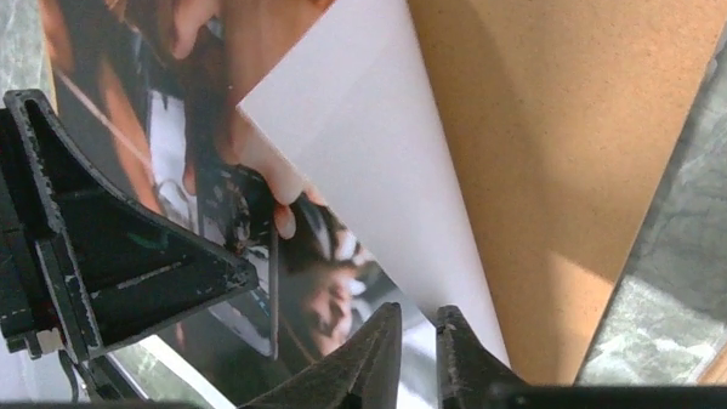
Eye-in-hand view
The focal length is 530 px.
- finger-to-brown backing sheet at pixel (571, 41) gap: 92 mm
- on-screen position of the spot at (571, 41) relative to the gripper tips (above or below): above
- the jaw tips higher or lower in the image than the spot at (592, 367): higher
